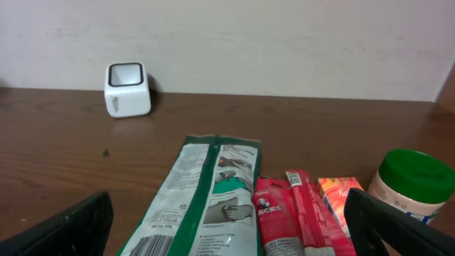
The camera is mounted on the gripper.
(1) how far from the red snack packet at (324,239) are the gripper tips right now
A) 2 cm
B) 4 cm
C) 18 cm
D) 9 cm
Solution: C) 18 cm
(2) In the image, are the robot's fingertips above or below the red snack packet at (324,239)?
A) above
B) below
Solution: A) above
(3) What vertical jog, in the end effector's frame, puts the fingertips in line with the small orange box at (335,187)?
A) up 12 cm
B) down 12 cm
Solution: B) down 12 cm
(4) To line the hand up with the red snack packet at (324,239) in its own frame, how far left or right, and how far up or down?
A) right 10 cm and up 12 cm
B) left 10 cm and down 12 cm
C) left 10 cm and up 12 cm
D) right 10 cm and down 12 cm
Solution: D) right 10 cm and down 12 cm
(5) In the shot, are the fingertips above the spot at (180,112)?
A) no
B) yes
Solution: A) no
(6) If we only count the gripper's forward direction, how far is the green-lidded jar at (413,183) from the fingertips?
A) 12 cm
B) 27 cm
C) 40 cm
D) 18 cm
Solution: A) 12 cm
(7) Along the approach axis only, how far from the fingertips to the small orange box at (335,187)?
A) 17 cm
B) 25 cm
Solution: A) 17 cm
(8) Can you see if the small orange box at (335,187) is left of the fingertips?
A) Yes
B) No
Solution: B) No
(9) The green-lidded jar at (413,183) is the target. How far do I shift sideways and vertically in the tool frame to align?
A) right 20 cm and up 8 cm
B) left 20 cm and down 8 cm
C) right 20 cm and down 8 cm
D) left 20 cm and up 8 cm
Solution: C) right 20 cm and down 8 cm
